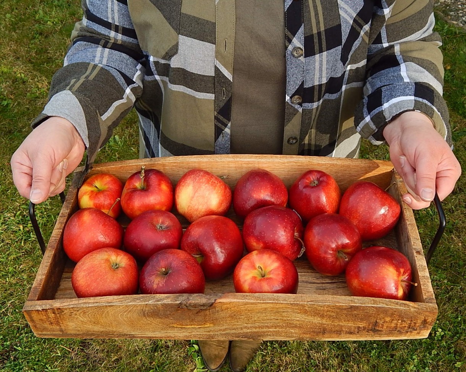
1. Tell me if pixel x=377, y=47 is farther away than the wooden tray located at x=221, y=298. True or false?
True.
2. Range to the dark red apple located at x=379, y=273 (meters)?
Roughly 0.78 m from the viewpoint.
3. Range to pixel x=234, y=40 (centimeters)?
Approximately 88 cm.
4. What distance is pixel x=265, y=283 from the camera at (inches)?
Pixel x=265, y=283 sits about 31 in away.
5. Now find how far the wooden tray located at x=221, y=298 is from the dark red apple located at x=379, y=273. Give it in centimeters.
I get 19 cm.
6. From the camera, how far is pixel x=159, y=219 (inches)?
Roughly 34 in from the viewpoint.
